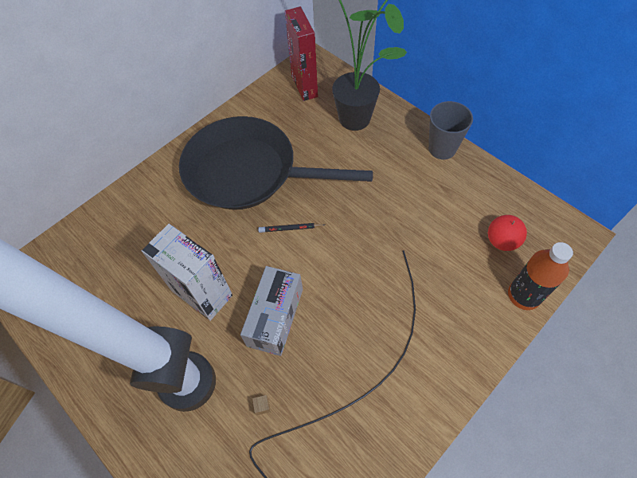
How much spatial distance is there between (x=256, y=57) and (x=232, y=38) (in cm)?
10.2

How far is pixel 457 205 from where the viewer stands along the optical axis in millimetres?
995

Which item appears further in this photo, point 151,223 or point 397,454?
point 151,223

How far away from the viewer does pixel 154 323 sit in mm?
894

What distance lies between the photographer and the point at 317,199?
1.01 m

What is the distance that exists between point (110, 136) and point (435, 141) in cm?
66.0

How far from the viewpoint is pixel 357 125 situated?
1.08 metres

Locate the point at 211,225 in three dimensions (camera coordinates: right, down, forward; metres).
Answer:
(-0.218, -0.027, 0.991)

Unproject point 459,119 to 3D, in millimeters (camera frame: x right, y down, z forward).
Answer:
(295, -250, 1022)

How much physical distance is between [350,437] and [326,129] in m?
0.65

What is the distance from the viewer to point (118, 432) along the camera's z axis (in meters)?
0.80

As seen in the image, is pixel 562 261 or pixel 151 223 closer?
pixel 562 261

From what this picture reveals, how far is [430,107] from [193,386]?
3.729 feet

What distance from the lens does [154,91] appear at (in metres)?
0.99

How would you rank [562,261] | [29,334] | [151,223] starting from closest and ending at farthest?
[562,261]
[29,334]
[151,223]

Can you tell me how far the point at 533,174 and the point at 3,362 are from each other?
69.13 inches

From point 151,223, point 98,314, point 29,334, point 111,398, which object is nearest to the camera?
point 98,314

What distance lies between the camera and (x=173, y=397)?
0.79m

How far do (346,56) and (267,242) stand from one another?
5.031 ft

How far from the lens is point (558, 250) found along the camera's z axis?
745 millimetres

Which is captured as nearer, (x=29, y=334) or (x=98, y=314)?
(x=98, y=314)

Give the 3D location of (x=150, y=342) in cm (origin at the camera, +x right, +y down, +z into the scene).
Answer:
(-22.0, 13.6, 64.0)

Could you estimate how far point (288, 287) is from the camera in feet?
2.77
